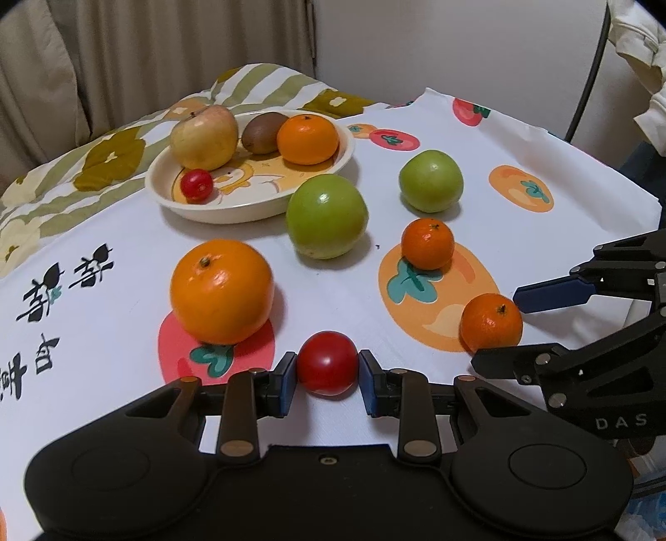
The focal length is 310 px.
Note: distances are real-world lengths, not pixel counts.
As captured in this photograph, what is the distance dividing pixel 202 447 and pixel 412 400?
0.113m

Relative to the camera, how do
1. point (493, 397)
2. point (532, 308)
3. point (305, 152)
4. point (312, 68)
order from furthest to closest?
point (312, 68)
point (305, 152)
point (532, 308)
point (493, 397)

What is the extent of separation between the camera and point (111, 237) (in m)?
0.241

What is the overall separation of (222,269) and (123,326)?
0.102m

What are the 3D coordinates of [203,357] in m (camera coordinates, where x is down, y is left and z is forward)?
(0.040, 0.074, 0.171)

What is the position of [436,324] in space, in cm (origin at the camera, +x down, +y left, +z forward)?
(2.2, -6.7, 18.2)

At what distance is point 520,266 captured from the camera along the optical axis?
0.211 metres

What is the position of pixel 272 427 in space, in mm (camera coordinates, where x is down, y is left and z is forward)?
(71, 29, 146)

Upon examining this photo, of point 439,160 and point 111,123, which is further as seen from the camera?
point 111,123

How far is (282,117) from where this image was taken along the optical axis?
294 mm

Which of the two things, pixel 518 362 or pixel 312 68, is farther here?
pixel 312 68

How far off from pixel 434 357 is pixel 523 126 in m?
0.327

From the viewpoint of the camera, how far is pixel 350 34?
36.15 inches

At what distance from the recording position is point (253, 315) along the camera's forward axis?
158 mm

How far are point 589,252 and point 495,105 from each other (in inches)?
27.19

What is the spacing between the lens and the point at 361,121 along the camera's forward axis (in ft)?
1.215

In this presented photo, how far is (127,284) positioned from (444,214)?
26.5 cm

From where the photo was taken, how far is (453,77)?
2.370ft

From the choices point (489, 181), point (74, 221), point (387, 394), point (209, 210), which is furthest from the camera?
point (74, 221)

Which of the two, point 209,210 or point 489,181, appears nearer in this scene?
point 209,210

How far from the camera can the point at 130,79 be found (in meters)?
0.813

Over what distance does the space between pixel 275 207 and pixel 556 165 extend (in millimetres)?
318

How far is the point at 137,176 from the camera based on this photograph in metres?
0.648
